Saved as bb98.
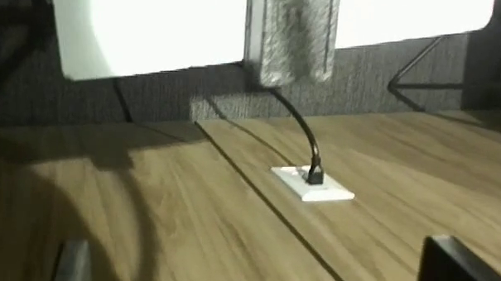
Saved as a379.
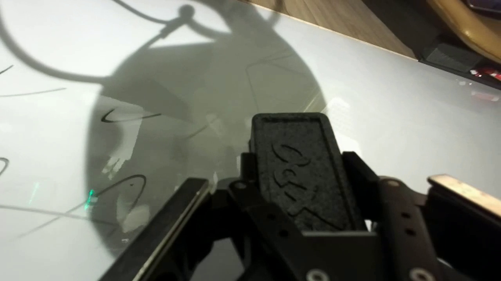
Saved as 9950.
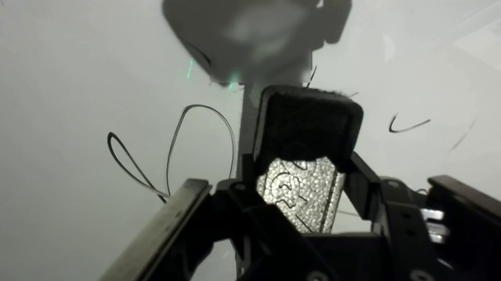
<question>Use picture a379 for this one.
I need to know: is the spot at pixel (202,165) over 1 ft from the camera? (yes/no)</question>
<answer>no</answer>
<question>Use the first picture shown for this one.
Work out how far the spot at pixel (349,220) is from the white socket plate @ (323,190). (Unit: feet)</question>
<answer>0.4 ft</answer>
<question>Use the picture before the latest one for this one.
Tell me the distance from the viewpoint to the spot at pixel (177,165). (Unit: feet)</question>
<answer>0.8 ft</answer>
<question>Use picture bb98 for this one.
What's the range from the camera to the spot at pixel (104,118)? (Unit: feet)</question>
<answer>4.3 ft</answer>
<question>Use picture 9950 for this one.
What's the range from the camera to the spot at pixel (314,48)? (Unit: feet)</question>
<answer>0.9 ft</answer>
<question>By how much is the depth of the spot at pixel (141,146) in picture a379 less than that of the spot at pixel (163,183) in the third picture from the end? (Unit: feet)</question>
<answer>2.4 ft</answer>
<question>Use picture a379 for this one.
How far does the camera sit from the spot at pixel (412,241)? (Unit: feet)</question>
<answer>0.3 ft</answer>
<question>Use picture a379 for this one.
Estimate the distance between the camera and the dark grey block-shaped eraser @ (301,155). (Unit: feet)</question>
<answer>0.5 ft</answer>
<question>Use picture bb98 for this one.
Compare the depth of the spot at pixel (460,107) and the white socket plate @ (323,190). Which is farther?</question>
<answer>the spot at pixel (460,107)</answer>
